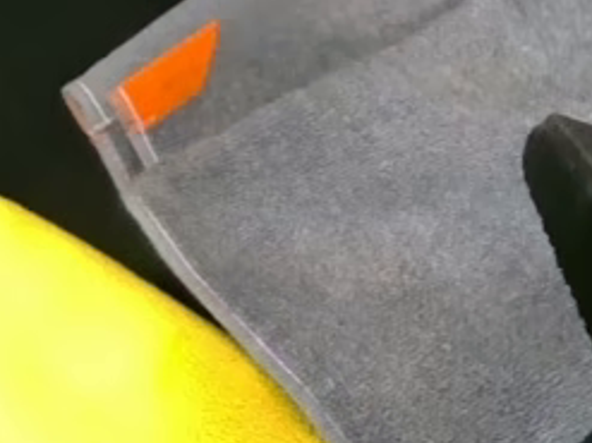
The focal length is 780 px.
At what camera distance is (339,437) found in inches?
9.31

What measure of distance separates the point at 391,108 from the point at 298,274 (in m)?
0.071

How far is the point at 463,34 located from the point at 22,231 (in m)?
0.177

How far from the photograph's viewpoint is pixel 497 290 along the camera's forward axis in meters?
0.283

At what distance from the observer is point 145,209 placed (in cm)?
26.6

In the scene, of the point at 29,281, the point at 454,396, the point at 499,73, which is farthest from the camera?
the point at 499,73

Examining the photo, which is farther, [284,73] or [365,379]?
[284,73]

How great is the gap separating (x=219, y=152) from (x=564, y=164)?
16.6 centimetres

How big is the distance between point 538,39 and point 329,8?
0.077 meters

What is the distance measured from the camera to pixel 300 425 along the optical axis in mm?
233

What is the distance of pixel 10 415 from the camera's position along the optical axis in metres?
0.213

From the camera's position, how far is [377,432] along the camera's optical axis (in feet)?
0.802

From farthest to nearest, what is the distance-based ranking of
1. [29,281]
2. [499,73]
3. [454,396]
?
1. [499,73]
2. [454,396]
3. [29,281]

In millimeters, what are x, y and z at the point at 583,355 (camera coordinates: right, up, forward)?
(93, -45, 282)

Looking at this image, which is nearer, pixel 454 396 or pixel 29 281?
pixel 29 281

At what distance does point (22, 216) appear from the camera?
23.6 cm

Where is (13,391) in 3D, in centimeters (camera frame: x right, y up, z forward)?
(-8.3, -5.0, 21.5)

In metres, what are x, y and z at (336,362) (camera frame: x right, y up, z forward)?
(0.012, -0.045, 0.254)

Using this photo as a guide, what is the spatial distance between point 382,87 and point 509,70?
4.7 centimetres

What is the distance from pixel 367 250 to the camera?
0.278 meters

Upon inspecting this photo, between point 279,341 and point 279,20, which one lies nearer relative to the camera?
point 279,341

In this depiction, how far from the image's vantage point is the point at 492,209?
11.45 inches

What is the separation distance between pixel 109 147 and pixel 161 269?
0.048m
